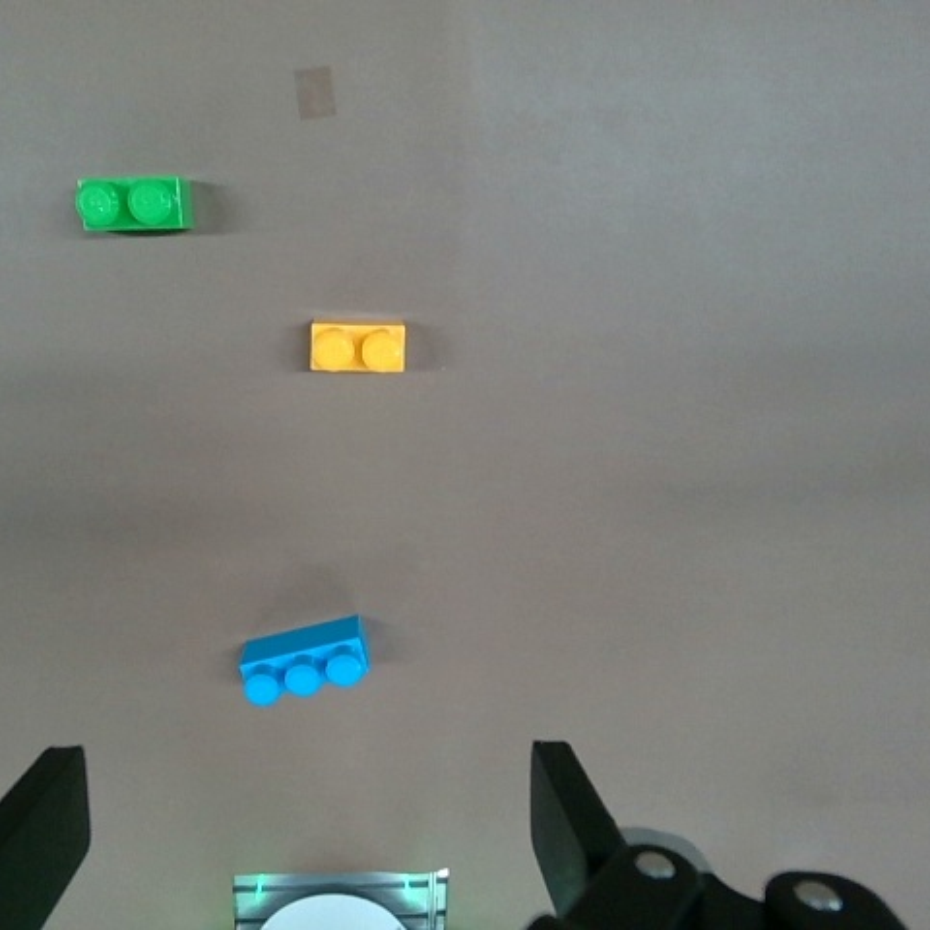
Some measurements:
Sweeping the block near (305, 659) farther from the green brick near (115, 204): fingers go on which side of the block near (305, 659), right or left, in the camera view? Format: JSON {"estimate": "left"}
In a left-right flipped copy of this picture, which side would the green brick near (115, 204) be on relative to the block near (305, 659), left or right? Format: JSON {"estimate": "right"}
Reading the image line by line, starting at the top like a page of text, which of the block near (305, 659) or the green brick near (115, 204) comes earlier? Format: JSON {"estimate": "the green brick"}
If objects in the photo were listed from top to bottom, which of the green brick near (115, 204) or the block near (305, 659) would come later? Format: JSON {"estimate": "the block"}
